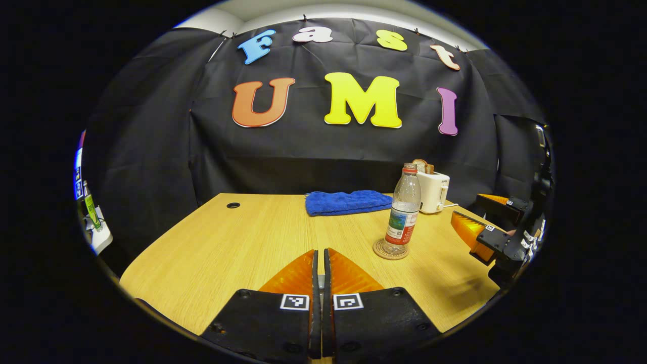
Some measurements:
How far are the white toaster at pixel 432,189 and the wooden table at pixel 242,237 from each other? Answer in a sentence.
That's roughly 60.2 cm.
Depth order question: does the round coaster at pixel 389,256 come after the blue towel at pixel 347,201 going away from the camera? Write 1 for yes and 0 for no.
0
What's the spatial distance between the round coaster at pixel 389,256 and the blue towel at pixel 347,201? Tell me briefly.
About 29.3 cm, straight-line.
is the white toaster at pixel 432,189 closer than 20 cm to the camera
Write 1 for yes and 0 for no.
0
